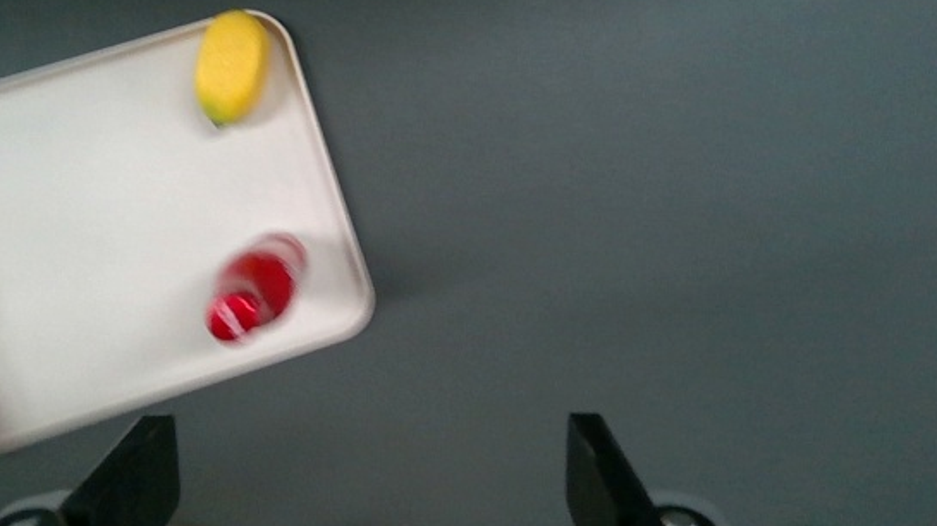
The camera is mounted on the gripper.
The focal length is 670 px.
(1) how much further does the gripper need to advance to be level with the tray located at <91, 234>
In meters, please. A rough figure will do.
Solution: 0.36 m or so.
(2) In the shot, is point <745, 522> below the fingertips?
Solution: Yes.
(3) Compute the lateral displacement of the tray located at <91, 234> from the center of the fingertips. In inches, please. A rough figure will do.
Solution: Roughly 9 in left for the tray located at <91, 234>.
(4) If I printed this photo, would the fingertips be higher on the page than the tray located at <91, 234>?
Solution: No.
